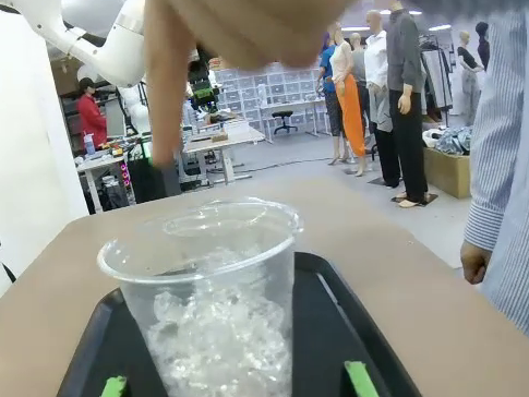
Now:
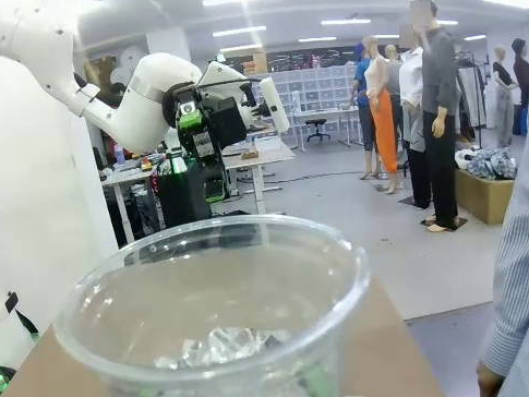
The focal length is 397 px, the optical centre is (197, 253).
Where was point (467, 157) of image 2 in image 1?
[434, 136]
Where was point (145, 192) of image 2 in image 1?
[116, 183]
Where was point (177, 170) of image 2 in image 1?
[148, 154]
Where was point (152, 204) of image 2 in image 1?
[123, 194]
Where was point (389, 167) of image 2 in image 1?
[357, 150]
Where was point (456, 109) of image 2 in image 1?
[421, 89]
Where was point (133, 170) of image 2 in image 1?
[104, 156]
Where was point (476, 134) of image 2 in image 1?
[442, 116]
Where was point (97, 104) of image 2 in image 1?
[84, 42]
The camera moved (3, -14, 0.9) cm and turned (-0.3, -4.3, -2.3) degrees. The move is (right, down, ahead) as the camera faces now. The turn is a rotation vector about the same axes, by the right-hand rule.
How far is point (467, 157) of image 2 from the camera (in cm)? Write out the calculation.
Match in image 1: (434, 136)
Lens distortion: too large to triangulate
Estimated depth ≈ 299.1 cm
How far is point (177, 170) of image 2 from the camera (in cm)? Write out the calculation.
Match in image 1: (148, 154)
Lens distortion: small
Corrected for the turn = (148, 154) rotated by (0.3, 4.3, 2.3) degrees = (182, 151)
Shift in y = 151 − 170 = -19 px
Pixels from centre = 151 − 253 = -102 px
Depth = (focal length × move down − pixels from centre × move ahead) / shift = (397 × (-14) − (-102) × 0.9) / (-19) = (-5558 − (-91.8)) / (-19) = -5466.2 / (-19) = 287.7 cm
